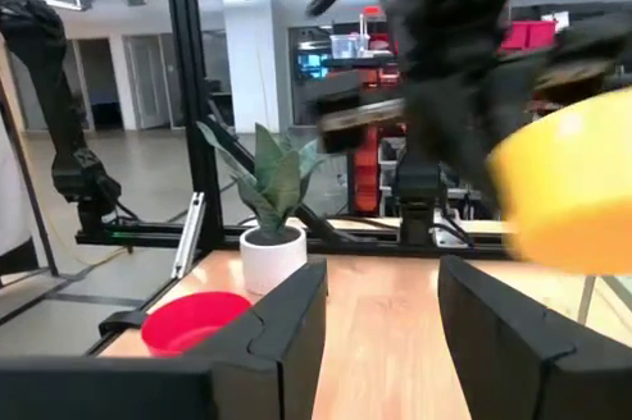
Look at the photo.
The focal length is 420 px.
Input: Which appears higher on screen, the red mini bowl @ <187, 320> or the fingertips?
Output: the fingertips
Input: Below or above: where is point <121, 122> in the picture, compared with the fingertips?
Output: above
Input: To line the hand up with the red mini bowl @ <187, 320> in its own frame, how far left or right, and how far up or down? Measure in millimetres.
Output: 191 millimetres left / 249 millimetres down
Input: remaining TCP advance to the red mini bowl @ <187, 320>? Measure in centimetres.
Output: 31.5 centimetres
